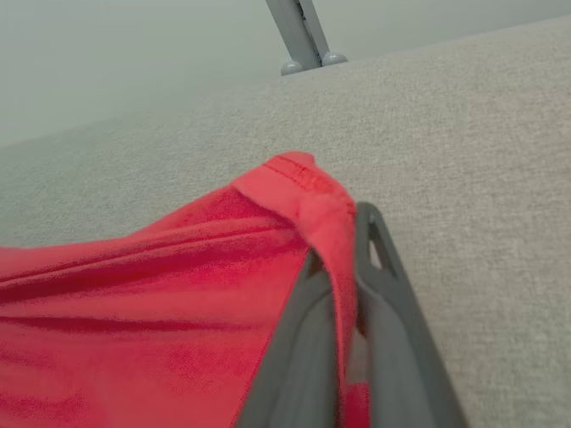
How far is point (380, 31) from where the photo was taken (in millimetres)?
571

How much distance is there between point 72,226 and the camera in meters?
0.278

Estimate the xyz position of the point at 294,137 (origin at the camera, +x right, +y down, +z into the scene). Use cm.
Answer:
(0.6, -4.7, 25.1)

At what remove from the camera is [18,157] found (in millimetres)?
442

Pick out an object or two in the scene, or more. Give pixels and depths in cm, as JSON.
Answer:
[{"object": "red fabric", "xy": [29, 342], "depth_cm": 19.1}]

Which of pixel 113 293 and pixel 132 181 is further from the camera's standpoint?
pixel 132 181

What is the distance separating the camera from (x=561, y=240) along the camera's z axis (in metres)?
0.133

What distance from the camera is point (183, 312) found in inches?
6.27

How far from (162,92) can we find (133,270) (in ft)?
2.172

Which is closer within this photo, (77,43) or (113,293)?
(113,293)

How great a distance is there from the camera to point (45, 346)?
187 mm

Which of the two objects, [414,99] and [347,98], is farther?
[347,98]

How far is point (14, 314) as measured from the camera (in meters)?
0.195

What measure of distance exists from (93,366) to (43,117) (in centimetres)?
88.9

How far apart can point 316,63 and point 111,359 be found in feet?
1.882

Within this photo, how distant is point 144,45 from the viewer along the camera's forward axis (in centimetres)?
70.8

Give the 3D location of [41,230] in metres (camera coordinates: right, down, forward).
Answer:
(-0.152, 0.010, 0.290)

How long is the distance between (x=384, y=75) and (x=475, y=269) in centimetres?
18.0
